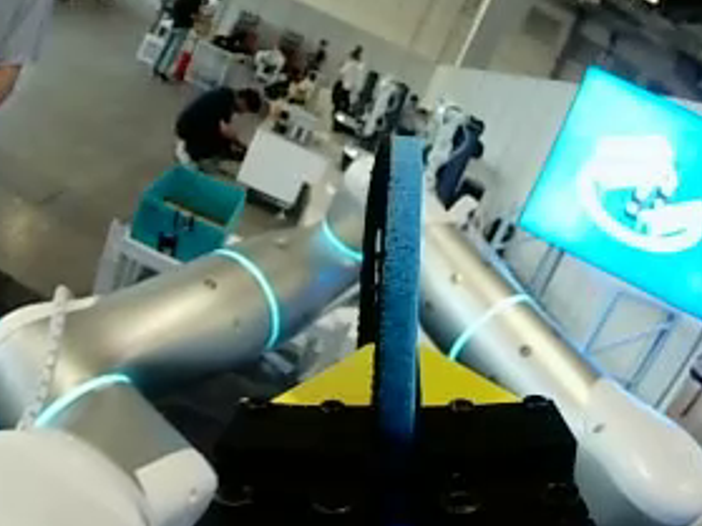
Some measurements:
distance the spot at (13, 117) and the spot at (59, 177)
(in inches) Approx. 38.3in.
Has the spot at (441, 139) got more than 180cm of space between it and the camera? Yes.
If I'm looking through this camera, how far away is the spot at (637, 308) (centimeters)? Approx. 307.6cm.
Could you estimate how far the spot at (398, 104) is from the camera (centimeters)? Approx. 607.5cm.
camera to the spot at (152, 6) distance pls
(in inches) Approx. 288.9in.
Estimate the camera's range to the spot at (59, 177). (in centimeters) Approx. 325.3cm.
